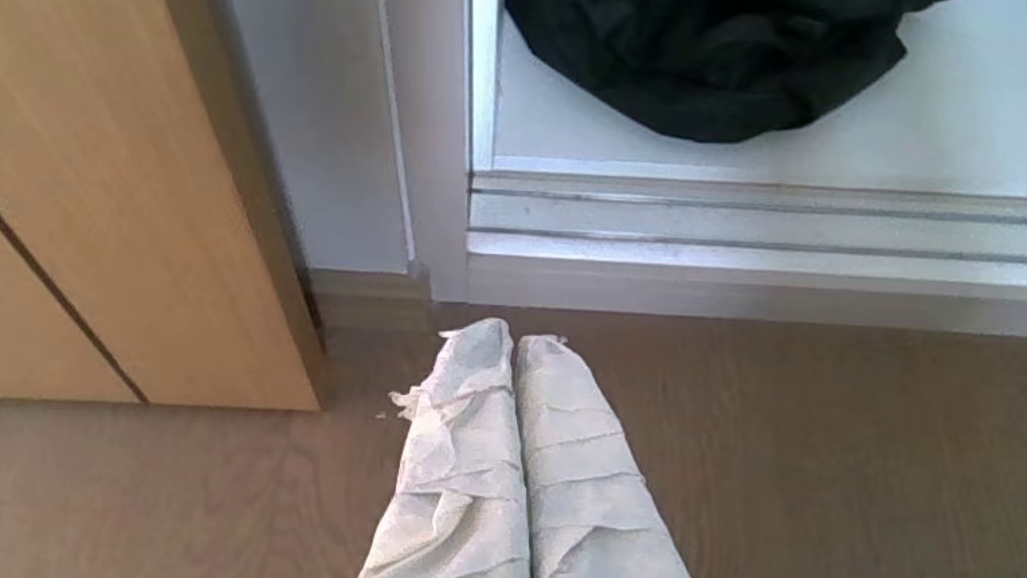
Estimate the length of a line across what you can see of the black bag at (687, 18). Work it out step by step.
Actual span ≈ 34.9 cm
Edge pixels: (514, 18), (900, 18)
Apparent span = 900 − 514 = 386 px
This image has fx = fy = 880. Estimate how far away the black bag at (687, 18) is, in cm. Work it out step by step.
Depth = focal length × actual span ÷ apparent span = 880 × 34.9 ÷ 386 = 79.6 cm
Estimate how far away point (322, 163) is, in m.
0.634
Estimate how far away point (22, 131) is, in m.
0.440
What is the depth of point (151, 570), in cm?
72.9
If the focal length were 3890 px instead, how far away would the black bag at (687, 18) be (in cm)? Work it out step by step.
Depth = focal length × actual span ÷ apparent span = 3890 × 34.9 ÷ 386 = 351.7 cm
